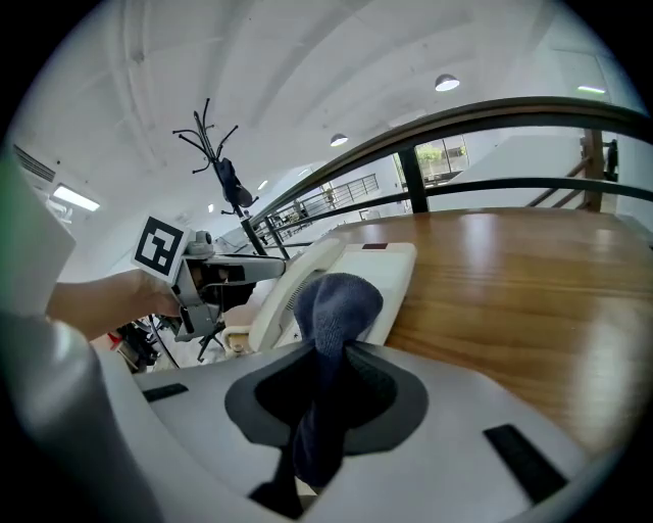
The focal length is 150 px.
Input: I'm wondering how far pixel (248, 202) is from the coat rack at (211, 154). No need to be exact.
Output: 38 centimetres
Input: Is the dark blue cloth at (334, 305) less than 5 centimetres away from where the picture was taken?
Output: No
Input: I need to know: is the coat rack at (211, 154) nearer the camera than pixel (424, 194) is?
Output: No
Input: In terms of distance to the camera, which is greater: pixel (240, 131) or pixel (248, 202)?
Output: Pixel (240, 131)
